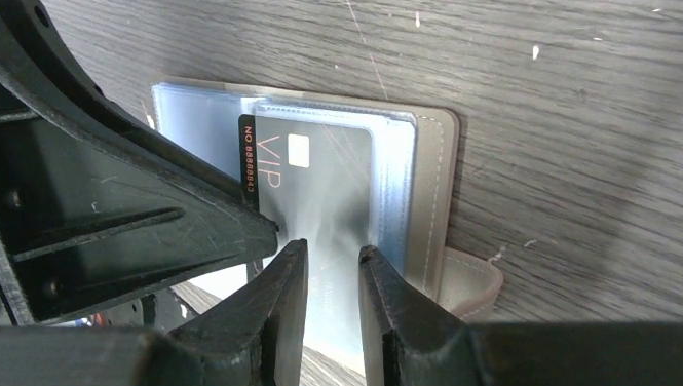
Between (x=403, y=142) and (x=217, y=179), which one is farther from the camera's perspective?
(x=217, y=179)

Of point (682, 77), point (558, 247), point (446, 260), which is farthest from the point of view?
point (446, 260)

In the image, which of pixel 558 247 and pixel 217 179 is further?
pixel 217 179

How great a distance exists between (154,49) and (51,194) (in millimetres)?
110

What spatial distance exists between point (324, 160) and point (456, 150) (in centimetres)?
4.6

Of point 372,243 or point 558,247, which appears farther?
point 372,243

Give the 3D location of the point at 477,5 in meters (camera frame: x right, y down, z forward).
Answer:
(0.035, -0.048, 0.115)

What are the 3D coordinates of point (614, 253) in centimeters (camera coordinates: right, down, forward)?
(6.6, 1.5, 10.7)

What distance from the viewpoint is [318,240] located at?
0.163 meters

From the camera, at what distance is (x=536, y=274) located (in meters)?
0.121

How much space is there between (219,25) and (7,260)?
0.377ft

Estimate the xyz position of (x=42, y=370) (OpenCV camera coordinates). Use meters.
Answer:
(-0.022, 0.013, 0.032)

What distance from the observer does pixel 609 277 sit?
4.29 inches

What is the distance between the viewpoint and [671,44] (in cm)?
9.1

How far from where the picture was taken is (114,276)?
0.148m

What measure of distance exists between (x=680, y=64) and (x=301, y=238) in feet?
0.394

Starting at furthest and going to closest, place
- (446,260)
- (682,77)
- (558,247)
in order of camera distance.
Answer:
1. (446,260)
2. (558,247)
3. (682,77)

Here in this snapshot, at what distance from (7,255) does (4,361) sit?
11.3cm

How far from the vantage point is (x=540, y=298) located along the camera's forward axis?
0.121m

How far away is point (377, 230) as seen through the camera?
0.146 metres

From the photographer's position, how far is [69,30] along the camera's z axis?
0.909 feet

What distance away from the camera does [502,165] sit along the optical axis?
0.120 meters

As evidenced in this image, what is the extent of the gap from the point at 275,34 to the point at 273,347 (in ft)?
0.402
